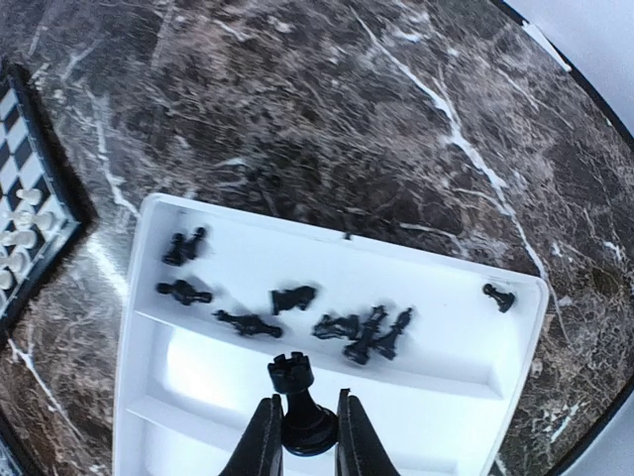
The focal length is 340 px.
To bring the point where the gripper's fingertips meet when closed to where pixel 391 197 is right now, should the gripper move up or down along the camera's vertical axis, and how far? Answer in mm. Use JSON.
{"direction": "up", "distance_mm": 81}

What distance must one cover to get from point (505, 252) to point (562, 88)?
16.3cm

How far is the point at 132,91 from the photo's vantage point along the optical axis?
0.266m

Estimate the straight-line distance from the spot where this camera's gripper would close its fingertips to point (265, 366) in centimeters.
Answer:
14.5

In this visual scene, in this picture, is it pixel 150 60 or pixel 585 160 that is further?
pixel 150 60

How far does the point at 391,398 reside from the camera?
218 millimetres

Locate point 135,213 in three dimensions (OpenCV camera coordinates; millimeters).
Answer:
(-142, -20, 255)

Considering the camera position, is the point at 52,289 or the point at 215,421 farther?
the point at 52,289

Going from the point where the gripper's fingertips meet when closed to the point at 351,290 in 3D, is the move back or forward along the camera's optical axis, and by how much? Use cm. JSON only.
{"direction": "forward", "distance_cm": 13.4}

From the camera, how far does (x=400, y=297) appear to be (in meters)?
0.223

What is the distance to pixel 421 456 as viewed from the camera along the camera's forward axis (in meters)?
0.211

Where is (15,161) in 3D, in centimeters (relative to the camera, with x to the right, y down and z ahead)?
(-31.1, -8.2, 26.2)

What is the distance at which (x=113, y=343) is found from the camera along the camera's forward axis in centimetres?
25.0

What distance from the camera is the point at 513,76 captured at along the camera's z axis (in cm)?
22.8

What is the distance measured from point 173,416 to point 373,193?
0.226 meters

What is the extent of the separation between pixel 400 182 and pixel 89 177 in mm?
268

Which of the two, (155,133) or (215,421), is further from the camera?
(155,133)

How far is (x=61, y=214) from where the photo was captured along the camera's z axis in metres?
0.247

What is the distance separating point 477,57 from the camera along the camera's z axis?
232 mm

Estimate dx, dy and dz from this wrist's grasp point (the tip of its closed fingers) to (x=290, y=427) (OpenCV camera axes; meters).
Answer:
(-0.005, -0.006, -0.019)

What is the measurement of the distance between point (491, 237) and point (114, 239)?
0.984 ft

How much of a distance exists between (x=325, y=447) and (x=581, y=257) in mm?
257

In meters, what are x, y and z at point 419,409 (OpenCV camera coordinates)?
(0.080, 0.122, 0.214)

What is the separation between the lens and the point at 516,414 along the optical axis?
21.0cm

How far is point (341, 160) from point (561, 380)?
25.2 centimetres
